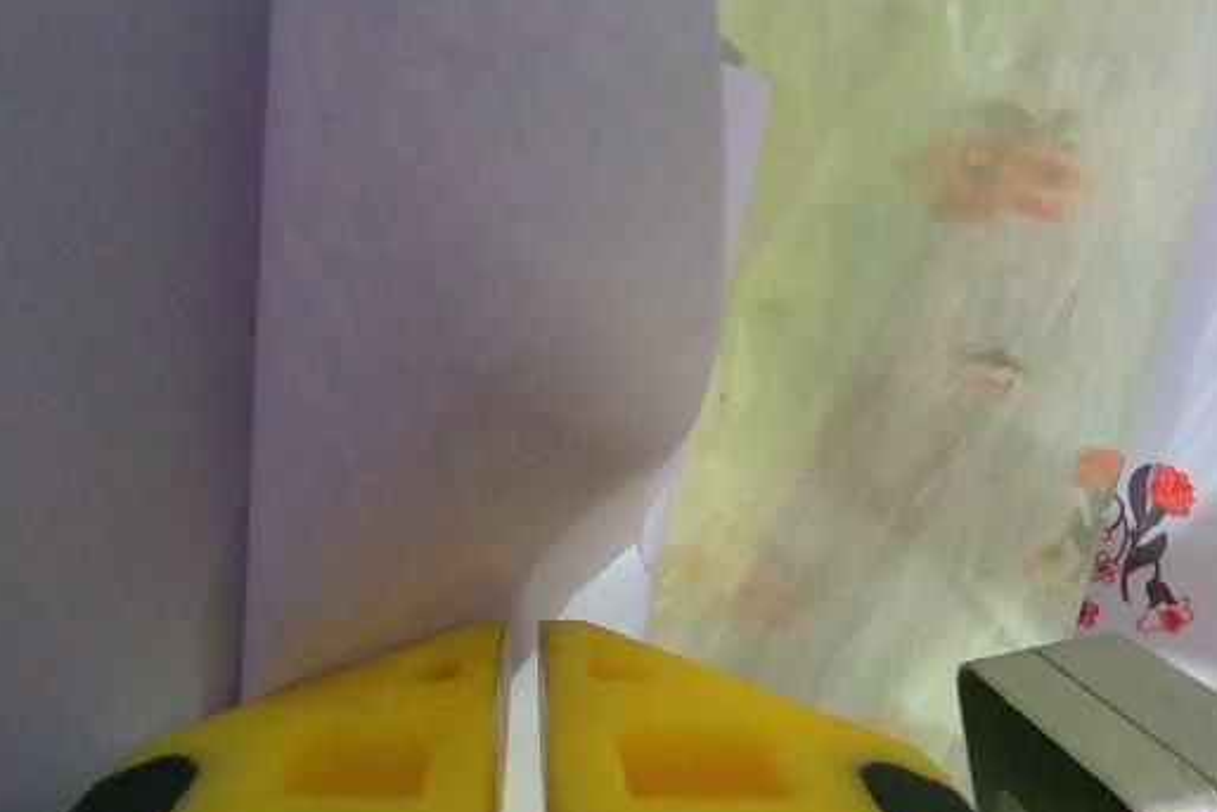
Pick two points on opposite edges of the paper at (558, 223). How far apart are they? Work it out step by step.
Real span: about 3.5 cm
Opposite edges: (266, 213), (720, 230)
Apparent span = sqrt((720 - 266)^2 + (230 - 213)^2) = 454 px
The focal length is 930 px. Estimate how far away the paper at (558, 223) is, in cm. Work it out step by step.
Depth = focal length * real span / apparent span = 930 * 3.5 / 454 = 7.2 cm
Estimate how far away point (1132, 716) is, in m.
0.112
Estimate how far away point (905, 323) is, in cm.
17.6
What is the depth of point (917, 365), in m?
0.189
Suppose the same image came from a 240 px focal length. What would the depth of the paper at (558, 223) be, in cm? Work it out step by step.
Depth = focal length * real span / apparent span = 240 * 3.5 / 454 = 1.9 cm
